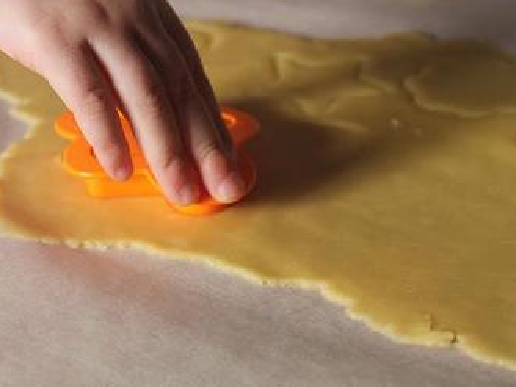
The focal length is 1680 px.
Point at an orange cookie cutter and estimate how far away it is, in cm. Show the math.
Location: (141, 171)
Edge pixels: (63, 163), (251, 160)
Span in the image = sqrt((251 - 63)**2 + (163 - 160)**2) = 188 px
Real span ~ 6.8 cm
Distance = focal length * real span / span in the image = 1680 * 6.8 / 188 = 60.8 cm
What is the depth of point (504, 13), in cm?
75.4
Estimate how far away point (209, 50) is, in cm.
71.8
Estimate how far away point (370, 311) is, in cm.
54.9
